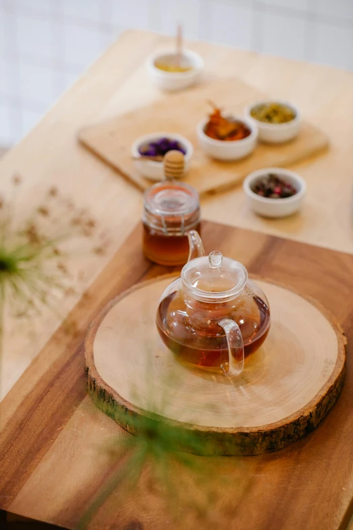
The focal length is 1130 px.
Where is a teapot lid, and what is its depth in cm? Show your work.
Pixel: (214, 277)
Edges: (181, 276), (247, 278)
Apparent span = sqrt((247 - 181)^2 + (278 - 276)^2) = 66 px
True span: about 6.9 cm
Distance = focal length * true span / apparent span = 1130 * 6.9 / 66 = 118.1 cm
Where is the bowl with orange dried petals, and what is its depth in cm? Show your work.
Pixel: (227, 136)
Edges: (197, 130), (256, 141)
Apparent span = sqrt((256 - 197)^2 + (141 - 130)^2) = 60 px
True span: about 9.0 cm
Distance = focal length * true span / apparent span = 1130 * 9.0 / 60 = 169.5 cm
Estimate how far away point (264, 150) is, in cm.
171.7
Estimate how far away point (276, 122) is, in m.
1.727
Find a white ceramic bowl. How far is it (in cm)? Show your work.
Pixel: (275, 204)
Edges: (244, 191), (304, 194)
Apparent span = sqrt((304 - 244)^2 + (194 - 191)^2) = 60 px
True span: about 8.4 cm
Distance = focal length * true span / apparent span = 1130 * 8.4 / 60 = 158.2 cm
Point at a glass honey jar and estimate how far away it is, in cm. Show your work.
Pixel: (169, 221)
Edges: (163, 265), (174, 180)
Apparent span = sqrt((174 - 163)^2 + (265 - 180)^2) = 86 px
True span: about 10.6 cm
Distance = focal length * true span / apparent span = 1130 * 10.6 / 86 = 139.3 cm
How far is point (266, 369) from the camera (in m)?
1.214
